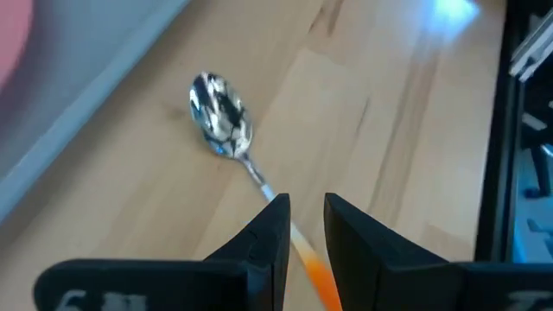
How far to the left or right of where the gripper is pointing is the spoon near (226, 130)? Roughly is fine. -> 4 centimeters left
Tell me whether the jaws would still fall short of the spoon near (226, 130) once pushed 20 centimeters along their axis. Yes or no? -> no
